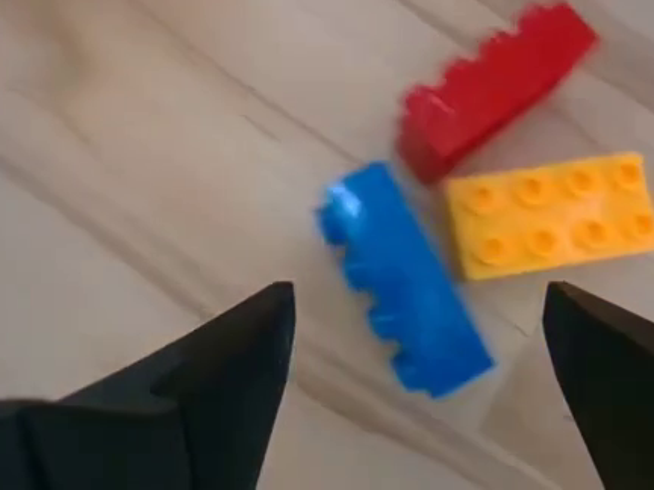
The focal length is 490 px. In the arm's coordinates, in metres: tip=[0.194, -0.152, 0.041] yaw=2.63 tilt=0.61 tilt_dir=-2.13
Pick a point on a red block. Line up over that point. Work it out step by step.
Red block: at (457, 111)
Spot straight below the gripper: (409, 313)
Error right in the picture ≈ 0.015 m
Error up in the picture ≈ 0.060 m
Picture right, in the arm's axes = (cos(yaw), sin(yaw)) = (cos(2.63), sin(2.63)) = (-0.872, 0.490)
Picture up, in the arm's axes = (-sin(yaw), cos(yaw)) = (-0.490, -0.872)
Move = error right × picture right + error up × picture up = 0.015 × (-0.872, 0.490) + 0.060 × (-0.490, -0.872) = (-0.042, -0.045) m
Target = tip + move = (0.194, -0.152) + (-0.042, -0.045) = (0.152, -0.197) m
Length of the move = √((-0.042)² + (-0.045)²) = 0.062 m
Lined up already (within 0.02 m)? 0.062 ≥ 0.02, so no
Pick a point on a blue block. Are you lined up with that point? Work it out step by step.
Blue block: at (391, 265)
Spot straight below the gripper: (409, 313)
Error right in the picture ≈ -0.005 m
Error up in the picture ≈ 0.013 m
Picture right, in the arm's axes = (cos(yaw), sin(yaw)) = (cos(2.63), sin(2.63)) = (-0.872, 0.490)
Picture up, in the arm's axes = (-sin(yaw), cos(yaw)) = (-0.490, -0.872)
Move = error right × picture right + error up × picture up = -0.005 × (-0.872, 0.490) + 0.013 × (-0.490, -0.872) = (-0.002, -0.014) m
Target = tip + move = (0.194, -0.152) + (-0.002, -0.014) = (0.192, -0.166) m
Length of the move = √((-0.002)² + (-0.014)²) = 0.014 m
Lined up (within 0.02 m)? 0.014 < 0.02, so yes
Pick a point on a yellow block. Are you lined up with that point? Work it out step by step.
Yellow block: at (562, 215)
Spot straight below the gripper: (409, 313)
Error right in the picture ≈ 0.050 m
Error up in the picture ≈ 0.030 m
Picture right, in the arm's axes = (cos(yaw), sin(yaw)) = (cos(2.63), sin(2.63)) = (-0.872, 0.490)
Picture up, in the arm's axes = (-sin(yaw), cos(yaw)) = (-0.490, -0.872)
Move = error right × picture right + error up × picture up = 0.050 × (-0.872, 0.490) + 0.030 × (-0.490, -0.872) = (-0.058, -0.002) m
Target = tip + move = (0.194, -0.152) + (-0.058, -0.002) = (0.136, -0.154) m
Length of the move = √((-0.058)² + (-0.002)²) = 0.058 m
Lined up (within 0.02 m)? 0.058 ≥ 0.02, so no
